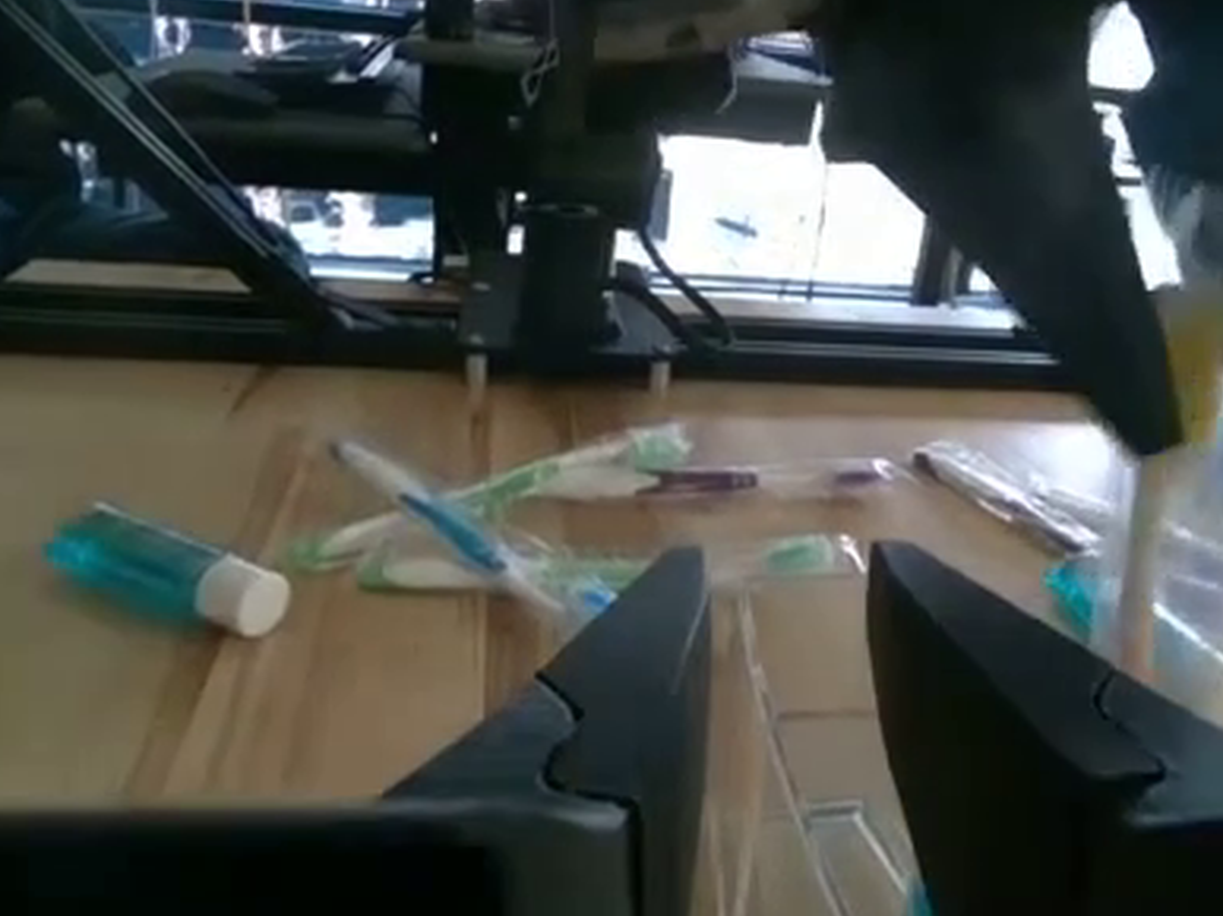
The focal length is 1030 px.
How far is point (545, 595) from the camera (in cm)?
37.3
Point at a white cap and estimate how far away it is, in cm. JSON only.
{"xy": [238, 592], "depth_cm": 34.5}
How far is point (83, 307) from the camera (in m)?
0.583
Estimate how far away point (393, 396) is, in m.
0.561
